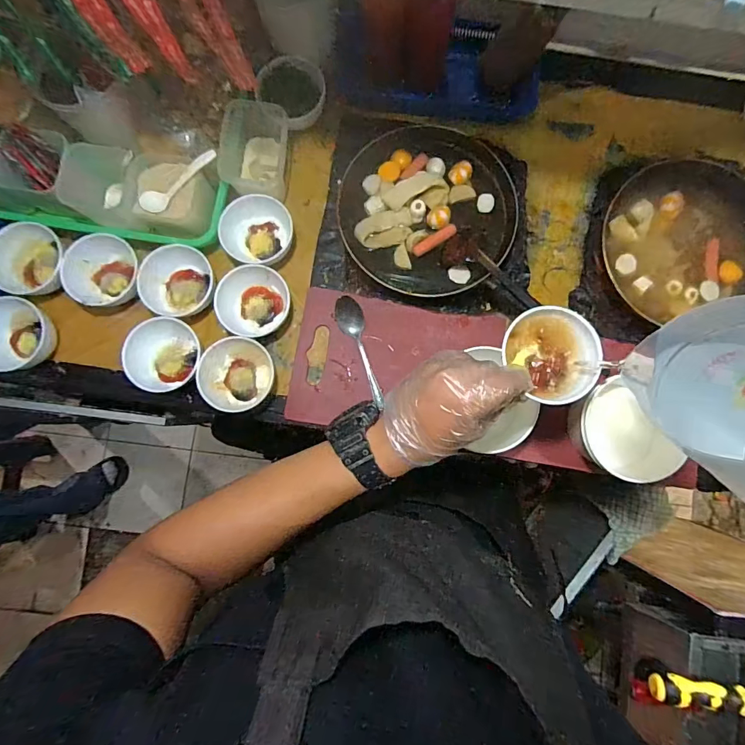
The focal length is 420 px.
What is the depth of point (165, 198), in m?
0.506
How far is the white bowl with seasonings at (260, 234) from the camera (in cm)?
55.2
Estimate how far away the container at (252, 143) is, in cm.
55.3
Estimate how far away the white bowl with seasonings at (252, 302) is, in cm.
54.8
